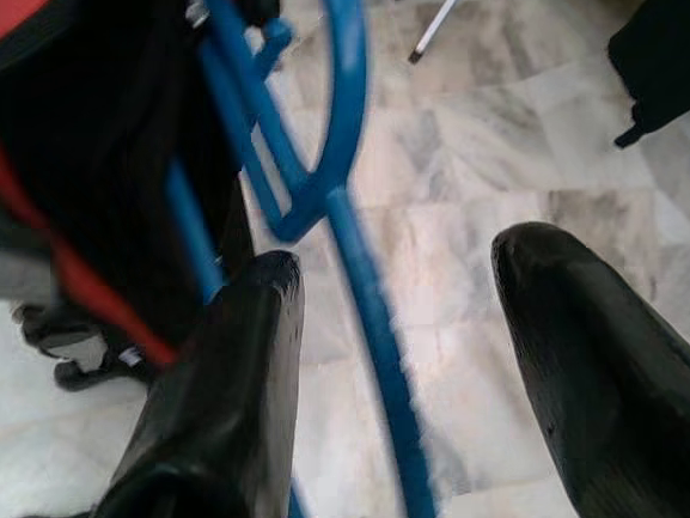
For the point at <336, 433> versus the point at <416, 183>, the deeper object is the point at <416, 183>.
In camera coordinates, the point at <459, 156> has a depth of 46.0 in.
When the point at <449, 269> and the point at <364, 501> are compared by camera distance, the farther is the point at <449, 269>.
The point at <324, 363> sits 35.8 in from the camera.
